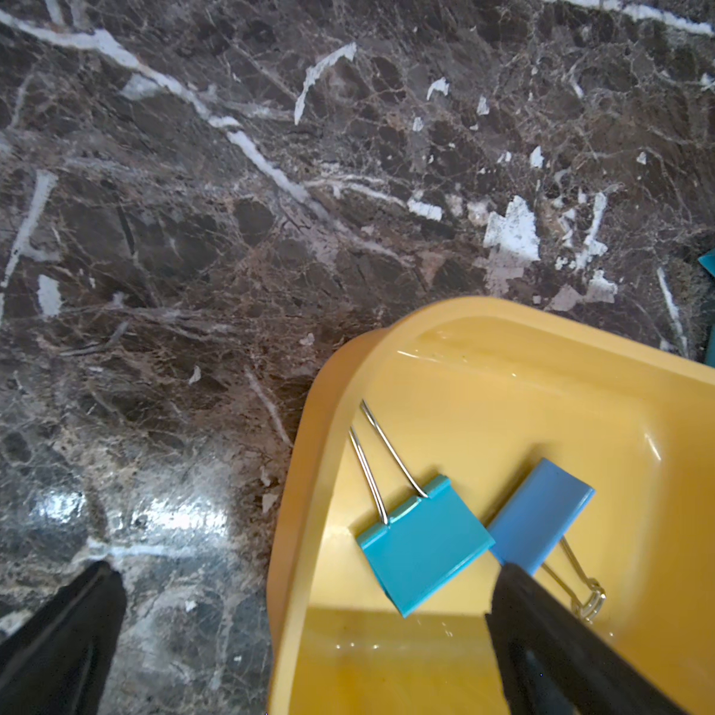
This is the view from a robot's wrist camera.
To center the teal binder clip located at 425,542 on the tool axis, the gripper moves 52 mm to the right and 59 mm down.
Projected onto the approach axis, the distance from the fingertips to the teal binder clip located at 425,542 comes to 59 mm.
